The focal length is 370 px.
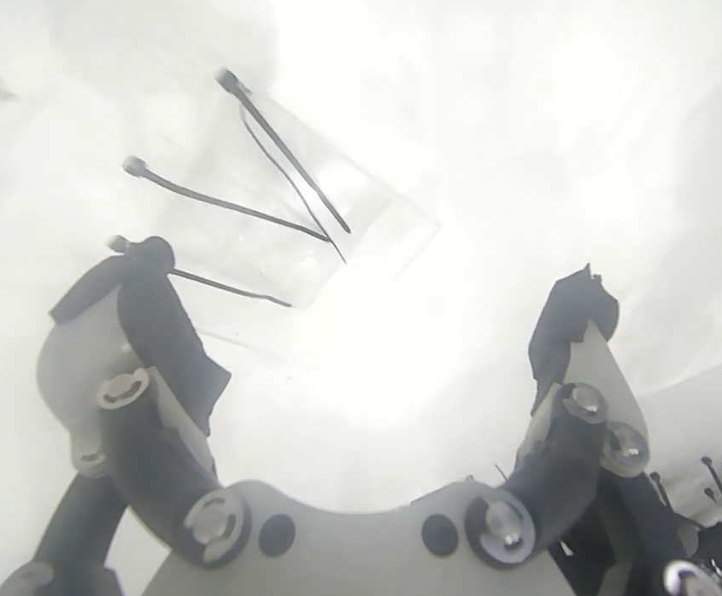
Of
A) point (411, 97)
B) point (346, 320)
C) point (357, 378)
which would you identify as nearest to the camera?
point (411, 97)

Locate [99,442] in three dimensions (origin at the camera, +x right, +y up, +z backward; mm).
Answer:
(-51, -28, -78)

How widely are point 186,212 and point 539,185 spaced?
0.185 meters

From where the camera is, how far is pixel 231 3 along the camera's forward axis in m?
0.126

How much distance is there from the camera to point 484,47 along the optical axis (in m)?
0.155

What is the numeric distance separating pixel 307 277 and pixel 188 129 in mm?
90

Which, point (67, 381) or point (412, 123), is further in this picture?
point (412, 123)

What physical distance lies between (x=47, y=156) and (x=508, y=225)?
221 mm

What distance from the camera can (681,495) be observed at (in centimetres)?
300.4

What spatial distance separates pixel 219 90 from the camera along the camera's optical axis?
14.2cm

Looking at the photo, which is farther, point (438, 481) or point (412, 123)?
point (438, 481)

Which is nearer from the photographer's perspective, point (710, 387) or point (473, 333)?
point (473, 333)

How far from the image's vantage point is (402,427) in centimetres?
31.1

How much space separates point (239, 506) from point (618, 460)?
73 mm

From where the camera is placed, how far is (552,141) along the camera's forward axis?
192mm

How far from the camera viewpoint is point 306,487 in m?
0.322

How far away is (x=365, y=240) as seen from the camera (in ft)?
0.655

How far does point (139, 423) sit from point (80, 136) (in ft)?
0.408

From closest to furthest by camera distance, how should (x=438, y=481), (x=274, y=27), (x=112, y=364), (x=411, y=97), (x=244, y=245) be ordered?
(x=112, y=364)
(x=274, y=27)
(x=411, y=97)
(x=244, y=245)
(x=438, y=481)

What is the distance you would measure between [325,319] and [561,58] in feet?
0.588

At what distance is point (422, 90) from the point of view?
16.0cm

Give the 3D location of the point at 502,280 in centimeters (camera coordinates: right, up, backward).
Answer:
(9.3, 1.4, -24.4)

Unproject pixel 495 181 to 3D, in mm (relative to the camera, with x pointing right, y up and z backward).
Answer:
(73, 65, -198)
